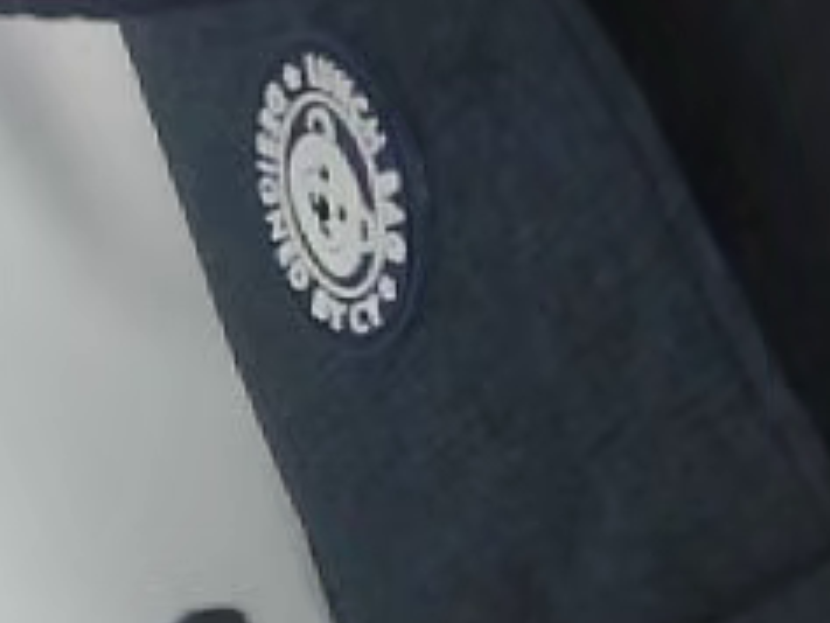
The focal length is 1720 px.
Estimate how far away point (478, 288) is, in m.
0.184
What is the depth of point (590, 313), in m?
0.168
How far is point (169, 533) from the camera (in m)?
0.264
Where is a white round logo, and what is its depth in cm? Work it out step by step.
Location: (334, 194)
Opposite edges: (299, 58), (368, 333)
Apparent size = sqrt((368 - 299)**2 + (333 - 58)**2) = 284 px
Real size ~ 3.4 cm
Depth = focal length * real size / apparent size = 1720 * 3.4 / 284 = 20.6 cm
